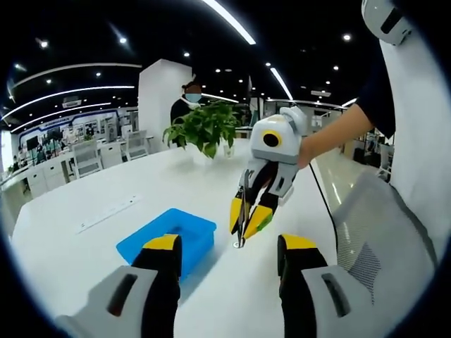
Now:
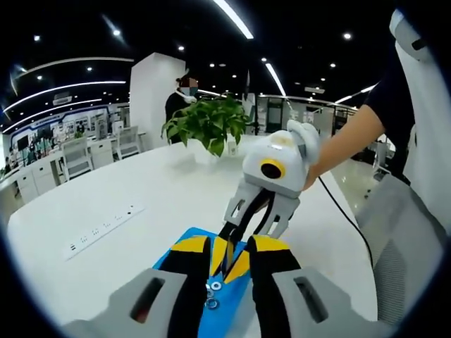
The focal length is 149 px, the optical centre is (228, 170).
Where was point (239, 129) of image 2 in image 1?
[231, 133]
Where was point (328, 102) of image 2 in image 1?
[335, 105]
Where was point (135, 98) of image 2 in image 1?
[143, 102]
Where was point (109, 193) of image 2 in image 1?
[116, 187]
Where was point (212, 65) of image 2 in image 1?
[218, 70]
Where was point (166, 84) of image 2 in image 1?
[173, 90]
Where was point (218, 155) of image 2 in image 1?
[211, 157]
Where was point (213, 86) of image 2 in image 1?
[221, 90]
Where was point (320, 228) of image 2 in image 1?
[288, 221]
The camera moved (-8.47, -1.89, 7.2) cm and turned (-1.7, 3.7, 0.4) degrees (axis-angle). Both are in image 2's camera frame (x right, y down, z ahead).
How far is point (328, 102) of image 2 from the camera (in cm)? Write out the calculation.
Same point in image 1: (335, 105)
Lens distortion: too large to triangulate
Depth ≈ 439.8 cm
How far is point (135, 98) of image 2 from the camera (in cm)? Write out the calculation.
Same point in image 1: (143, 102)
Lens distortion: too large to triangulate
Depth ≈ 261.8 cm
